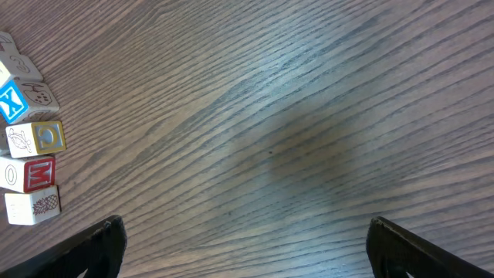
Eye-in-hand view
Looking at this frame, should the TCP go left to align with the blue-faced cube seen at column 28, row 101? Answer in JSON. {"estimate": true}
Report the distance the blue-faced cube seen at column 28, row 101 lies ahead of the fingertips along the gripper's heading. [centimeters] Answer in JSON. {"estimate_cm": 14.0}
